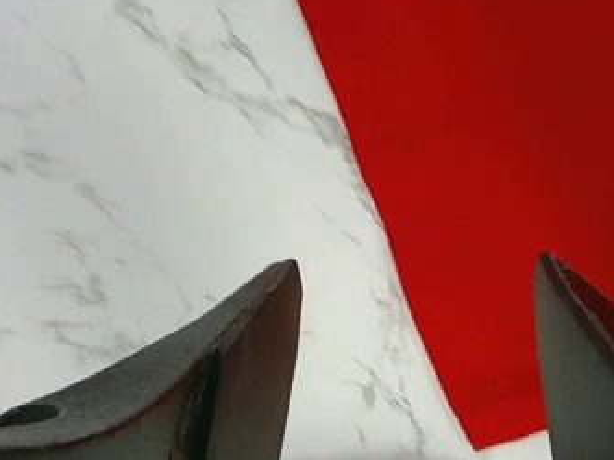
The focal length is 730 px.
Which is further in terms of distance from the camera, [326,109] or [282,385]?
[326,109]

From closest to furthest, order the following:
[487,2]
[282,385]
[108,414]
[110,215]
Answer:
1. [108,414]
2. [282,385]
3. [487,2]
4. [110,215]

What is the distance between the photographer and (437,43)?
0.271 metres

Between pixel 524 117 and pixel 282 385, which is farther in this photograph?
pixel 524 117

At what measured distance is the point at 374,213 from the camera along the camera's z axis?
303 millimetres

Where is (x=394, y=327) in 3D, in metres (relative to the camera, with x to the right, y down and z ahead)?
(0.038, 0.042, 0.315)

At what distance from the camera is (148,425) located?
0.247 feet

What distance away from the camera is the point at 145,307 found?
13.88 inches

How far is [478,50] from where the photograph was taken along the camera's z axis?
0.876 ft

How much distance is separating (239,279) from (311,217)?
0.046m

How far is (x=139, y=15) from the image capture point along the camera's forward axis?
0.311m

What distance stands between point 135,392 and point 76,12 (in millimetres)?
269

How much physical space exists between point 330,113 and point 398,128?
2.9 centimetres

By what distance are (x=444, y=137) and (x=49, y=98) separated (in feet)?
0.580

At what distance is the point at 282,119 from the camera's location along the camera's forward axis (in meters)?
0.303

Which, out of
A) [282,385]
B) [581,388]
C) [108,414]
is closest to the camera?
[108,414]

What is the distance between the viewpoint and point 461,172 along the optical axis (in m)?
0.283

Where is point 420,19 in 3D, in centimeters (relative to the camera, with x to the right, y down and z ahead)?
(4.3, -8.1, 27.1)

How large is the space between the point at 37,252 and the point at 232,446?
11.27 inches

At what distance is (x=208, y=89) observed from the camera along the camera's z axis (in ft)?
1.018

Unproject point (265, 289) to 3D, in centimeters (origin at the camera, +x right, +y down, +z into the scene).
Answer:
(-0.7, 1.0, 12.9)

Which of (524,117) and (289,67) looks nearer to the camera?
(524,117)

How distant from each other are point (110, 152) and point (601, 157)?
0.689ft
